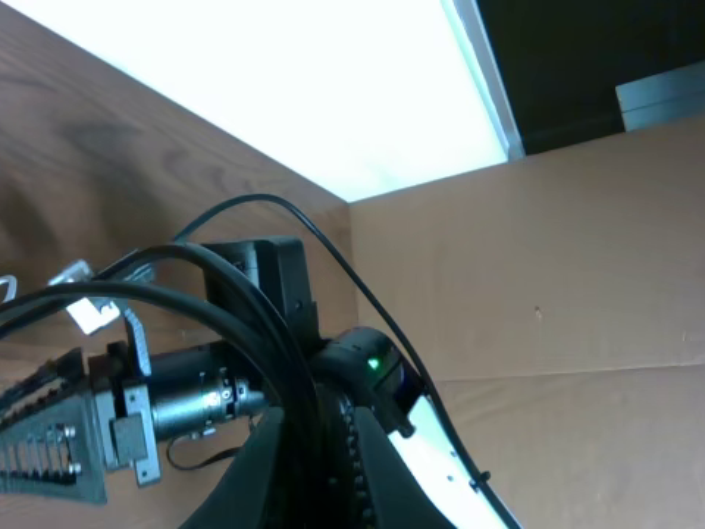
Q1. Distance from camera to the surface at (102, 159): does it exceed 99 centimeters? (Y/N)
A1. N

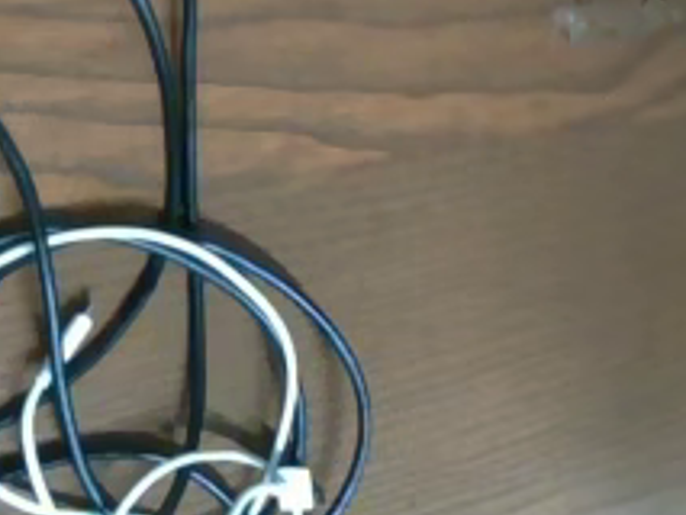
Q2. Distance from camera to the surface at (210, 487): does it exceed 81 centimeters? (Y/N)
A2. N

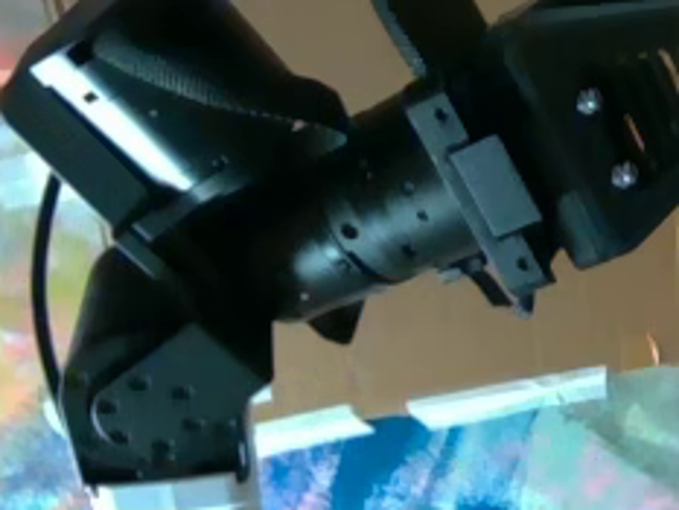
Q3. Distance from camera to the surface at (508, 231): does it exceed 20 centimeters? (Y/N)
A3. Y

